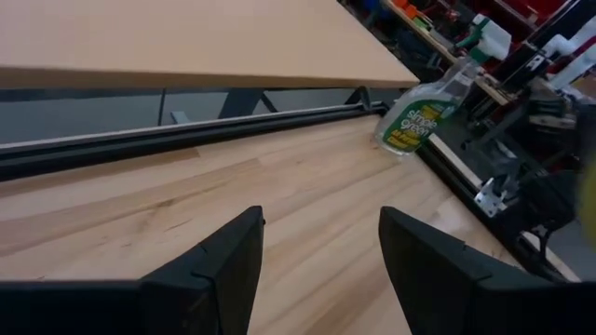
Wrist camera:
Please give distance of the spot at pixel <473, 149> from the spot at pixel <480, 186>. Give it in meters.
2.669
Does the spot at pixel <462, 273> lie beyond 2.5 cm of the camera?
yes
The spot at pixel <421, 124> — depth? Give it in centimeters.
59.4
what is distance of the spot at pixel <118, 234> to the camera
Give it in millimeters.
274
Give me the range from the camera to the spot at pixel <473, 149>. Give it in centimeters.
302.2
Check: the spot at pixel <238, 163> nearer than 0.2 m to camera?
no
